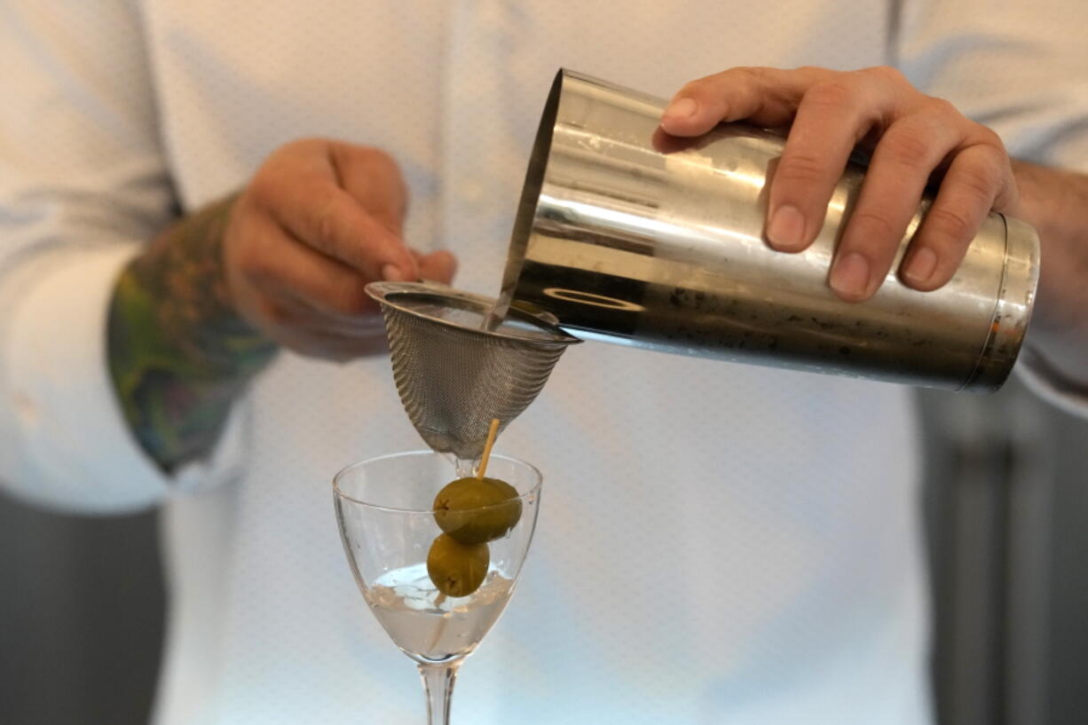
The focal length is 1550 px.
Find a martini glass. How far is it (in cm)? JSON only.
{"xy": [403, 555], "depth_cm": 53.3}
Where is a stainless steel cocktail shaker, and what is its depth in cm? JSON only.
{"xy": [721, 267], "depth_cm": 48.5}
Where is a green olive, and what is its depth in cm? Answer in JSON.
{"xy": [476, 508], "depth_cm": 51.1}
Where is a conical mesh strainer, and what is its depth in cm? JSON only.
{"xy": [462, 360], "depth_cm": 55.4}
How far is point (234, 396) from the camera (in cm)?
76.1
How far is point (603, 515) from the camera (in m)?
0.75
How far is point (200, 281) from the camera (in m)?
0.71
